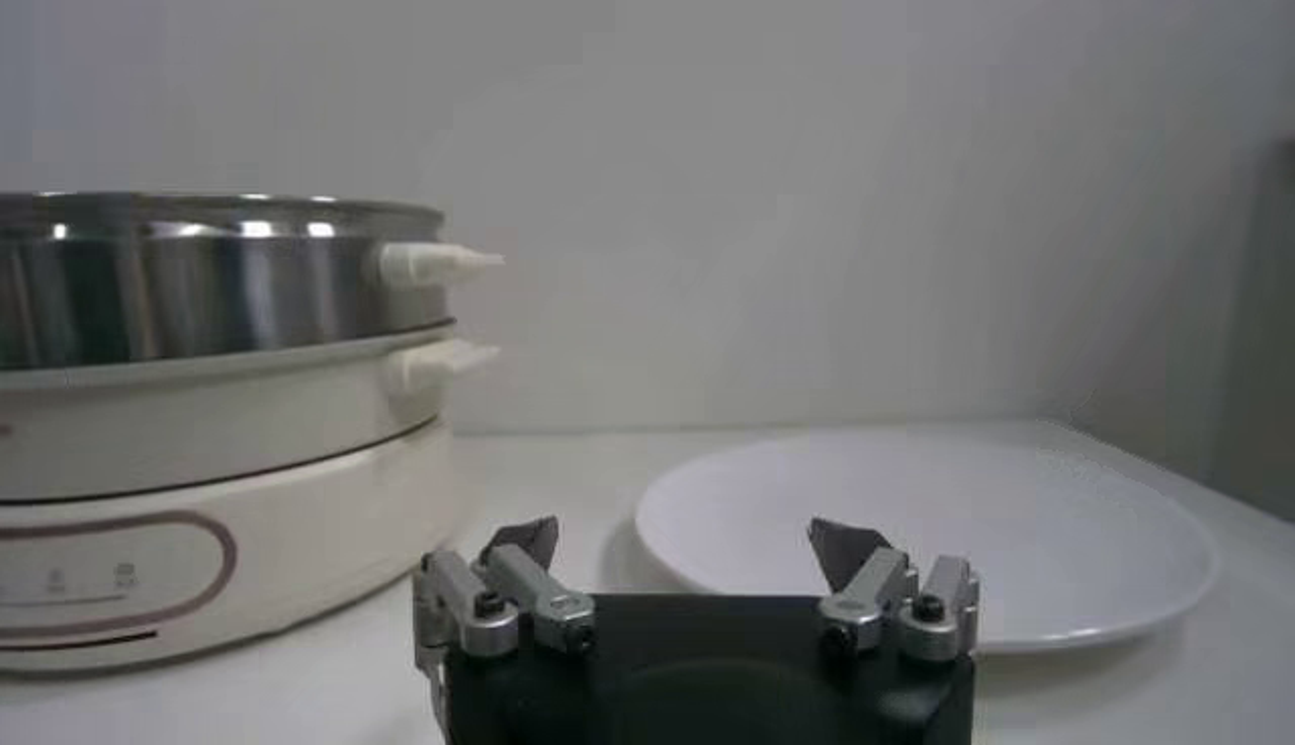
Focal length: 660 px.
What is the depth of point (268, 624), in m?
0.33
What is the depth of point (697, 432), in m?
0.69
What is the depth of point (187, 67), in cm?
62.0
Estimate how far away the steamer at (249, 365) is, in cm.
32.0
